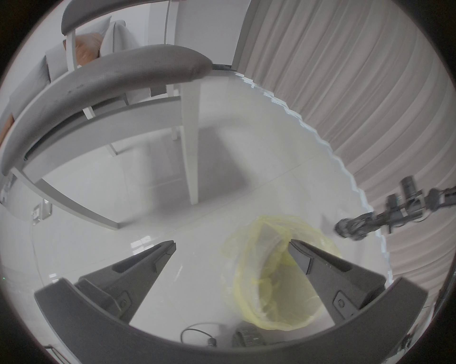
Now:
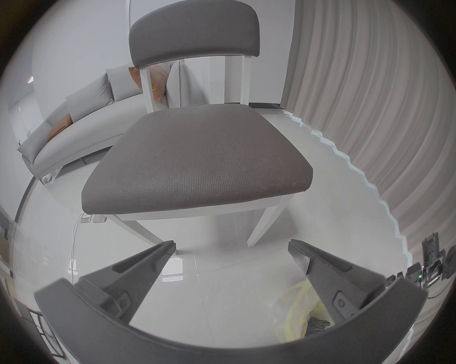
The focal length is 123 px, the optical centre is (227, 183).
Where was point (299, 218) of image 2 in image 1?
[247, 170]
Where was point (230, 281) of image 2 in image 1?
[179, 246]
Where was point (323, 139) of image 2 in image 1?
[274, 99]
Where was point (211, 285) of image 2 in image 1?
hidden
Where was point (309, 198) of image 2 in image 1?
[257, 151]
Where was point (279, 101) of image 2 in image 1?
[231, 62]
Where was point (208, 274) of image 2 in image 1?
[154, 242]
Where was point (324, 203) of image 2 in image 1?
[274, 156]
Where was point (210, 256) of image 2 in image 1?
[153, 222]
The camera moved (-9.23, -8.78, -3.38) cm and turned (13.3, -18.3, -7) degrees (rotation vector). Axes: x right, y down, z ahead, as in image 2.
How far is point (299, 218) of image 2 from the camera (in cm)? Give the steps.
In image 1: (247, 170)
Lens distortion: too large to triangulate
Depth by eye: about 57.4 cm
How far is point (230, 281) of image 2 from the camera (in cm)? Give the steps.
In image 1: (179, 246)
Lens distortion: too large to triangulate
Depth by eye: about 39.8 cm
